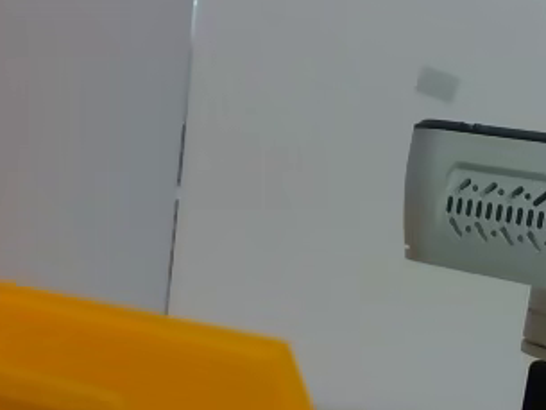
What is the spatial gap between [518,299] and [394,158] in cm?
14.2

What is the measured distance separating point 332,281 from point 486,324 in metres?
0.12

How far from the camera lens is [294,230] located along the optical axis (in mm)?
857

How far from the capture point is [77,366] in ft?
1.89

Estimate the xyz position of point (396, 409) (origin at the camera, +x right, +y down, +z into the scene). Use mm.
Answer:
(96, 159, 838)

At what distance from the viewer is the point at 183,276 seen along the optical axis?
0.89 m

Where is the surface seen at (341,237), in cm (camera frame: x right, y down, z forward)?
(5.3, 2.5, 84.4)

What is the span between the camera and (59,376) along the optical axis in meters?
0.58

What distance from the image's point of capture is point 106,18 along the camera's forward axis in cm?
75.8

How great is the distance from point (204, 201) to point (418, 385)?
0.22 m

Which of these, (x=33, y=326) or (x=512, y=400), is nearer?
(x=33, y=326)

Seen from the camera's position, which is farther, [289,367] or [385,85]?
[385,85]

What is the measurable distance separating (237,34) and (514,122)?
227mm

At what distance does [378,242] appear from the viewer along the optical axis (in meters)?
0.83

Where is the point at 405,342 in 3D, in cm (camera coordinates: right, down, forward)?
(10.2, 10.7, 83.3)

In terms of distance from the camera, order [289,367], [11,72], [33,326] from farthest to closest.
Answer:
[11,72], [33,326], [289,367]

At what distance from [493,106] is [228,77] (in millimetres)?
210

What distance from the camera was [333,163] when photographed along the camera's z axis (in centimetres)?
84.3

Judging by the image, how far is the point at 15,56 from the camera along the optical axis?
0.67m

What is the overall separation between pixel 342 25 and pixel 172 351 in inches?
14.55

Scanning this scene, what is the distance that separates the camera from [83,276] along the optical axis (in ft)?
2.52

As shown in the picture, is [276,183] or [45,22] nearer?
[45,22]

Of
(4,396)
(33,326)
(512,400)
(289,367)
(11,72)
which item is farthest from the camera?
(512,400)
